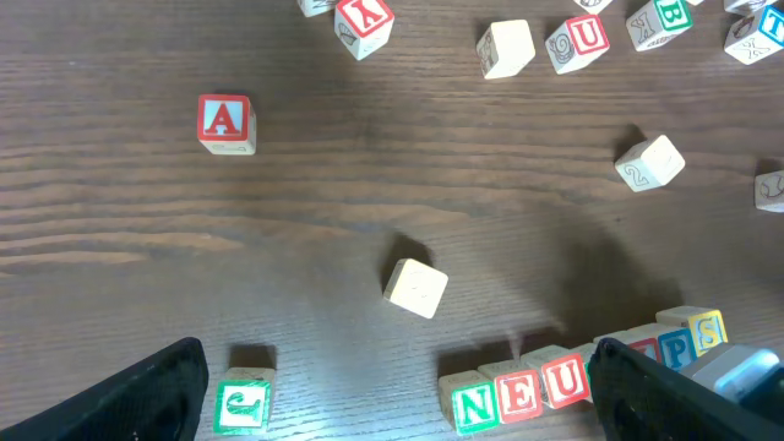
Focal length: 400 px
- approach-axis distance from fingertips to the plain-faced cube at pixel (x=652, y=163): 9 inches
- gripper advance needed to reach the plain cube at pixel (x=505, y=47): 10 inches
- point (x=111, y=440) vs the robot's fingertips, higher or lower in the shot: lower
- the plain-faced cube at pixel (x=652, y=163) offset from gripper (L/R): 8 inches to the right
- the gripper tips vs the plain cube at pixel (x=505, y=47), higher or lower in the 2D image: lower
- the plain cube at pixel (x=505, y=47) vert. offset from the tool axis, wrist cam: 2 inches up
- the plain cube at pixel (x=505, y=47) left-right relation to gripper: right
